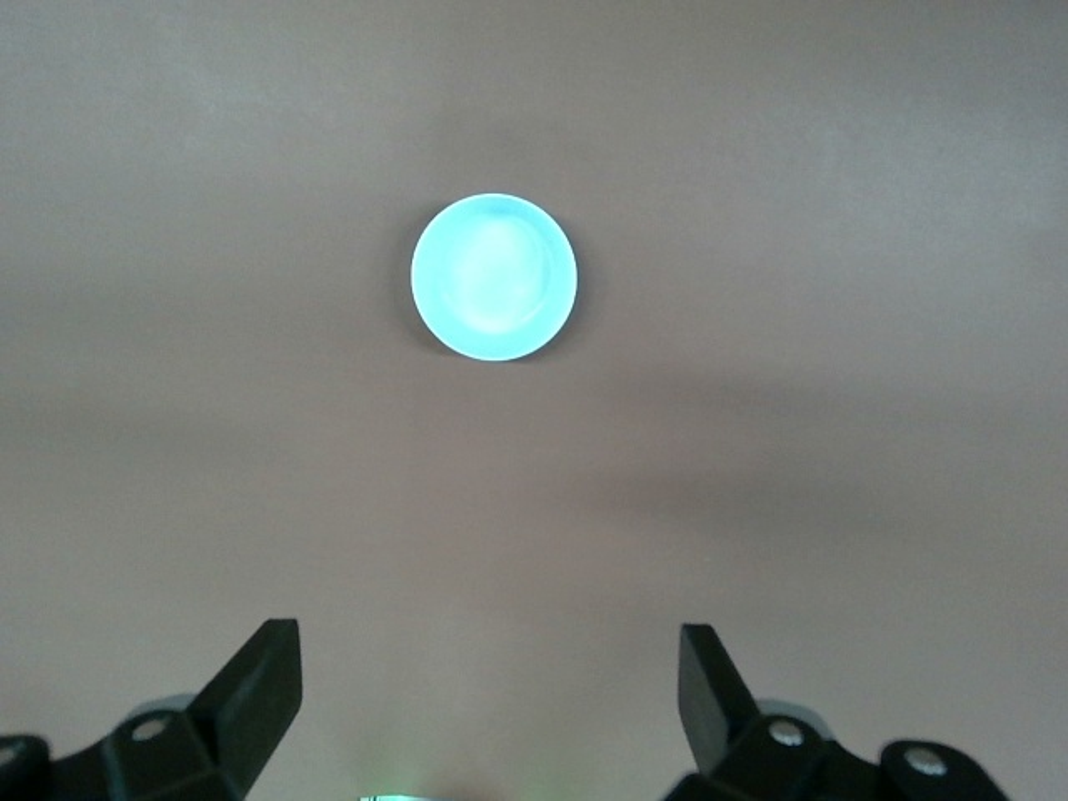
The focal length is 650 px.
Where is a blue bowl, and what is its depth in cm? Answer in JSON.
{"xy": [494, 276], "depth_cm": 50.7}
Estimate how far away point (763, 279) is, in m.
0.52
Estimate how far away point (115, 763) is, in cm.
9.8
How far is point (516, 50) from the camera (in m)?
0.47
